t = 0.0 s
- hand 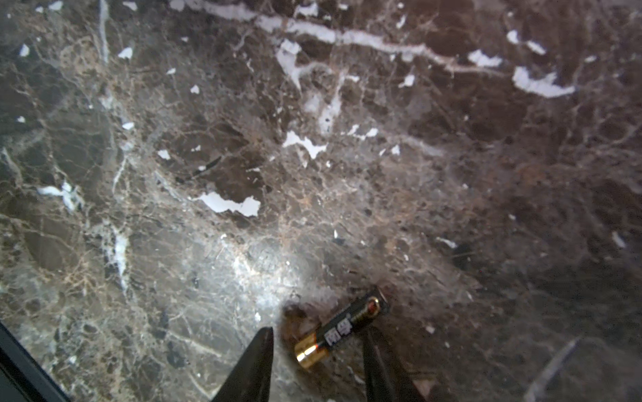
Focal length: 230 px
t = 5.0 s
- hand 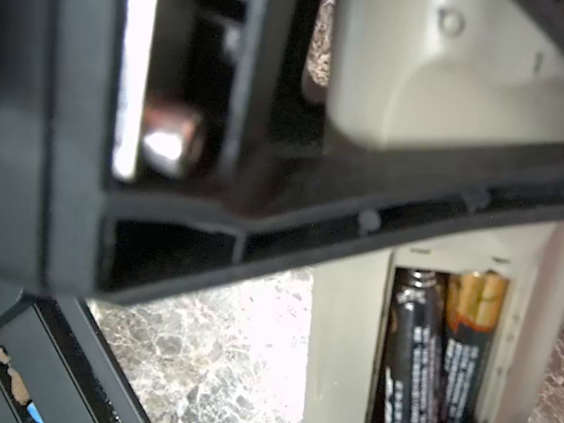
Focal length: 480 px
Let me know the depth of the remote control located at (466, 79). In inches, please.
2.3 inches

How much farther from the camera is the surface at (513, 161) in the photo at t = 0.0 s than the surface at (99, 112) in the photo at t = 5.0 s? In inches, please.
1.7 inches

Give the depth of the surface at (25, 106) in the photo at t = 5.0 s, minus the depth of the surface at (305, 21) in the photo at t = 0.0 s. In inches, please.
-2.2 inches

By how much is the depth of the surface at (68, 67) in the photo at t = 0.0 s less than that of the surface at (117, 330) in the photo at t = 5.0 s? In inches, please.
4.3 inches

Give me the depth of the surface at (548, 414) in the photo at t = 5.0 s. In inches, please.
6.8 inches

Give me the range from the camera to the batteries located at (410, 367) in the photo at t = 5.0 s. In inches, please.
3.4 inches

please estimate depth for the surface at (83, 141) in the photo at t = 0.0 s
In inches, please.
4.8 inches

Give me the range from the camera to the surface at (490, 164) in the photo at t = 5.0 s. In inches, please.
2.3 inches

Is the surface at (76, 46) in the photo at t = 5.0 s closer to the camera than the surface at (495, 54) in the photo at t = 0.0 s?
Yes

